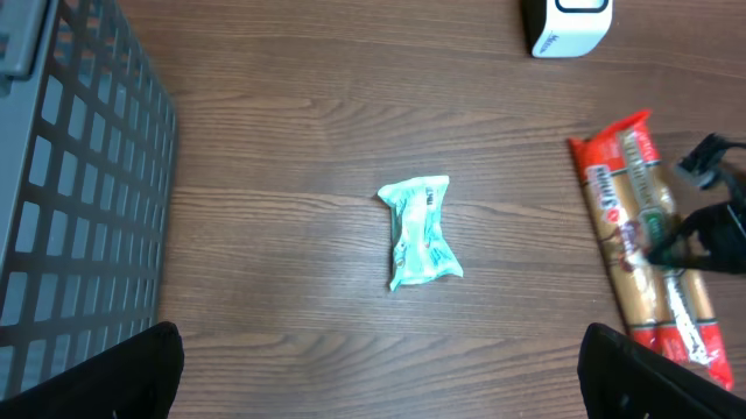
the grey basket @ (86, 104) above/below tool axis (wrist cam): 0.026m up
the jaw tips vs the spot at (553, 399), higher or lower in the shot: higher
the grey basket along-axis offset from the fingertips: 0.186m
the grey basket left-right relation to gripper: left
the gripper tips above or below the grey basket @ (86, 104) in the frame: below
